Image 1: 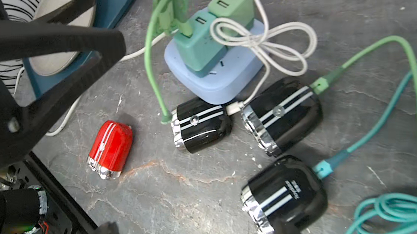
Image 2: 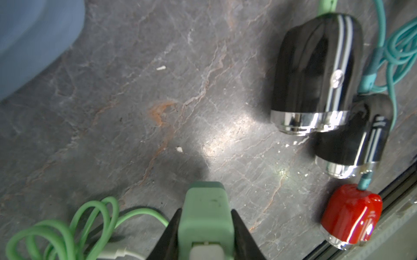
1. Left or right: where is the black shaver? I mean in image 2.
right
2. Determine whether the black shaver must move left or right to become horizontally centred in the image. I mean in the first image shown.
left
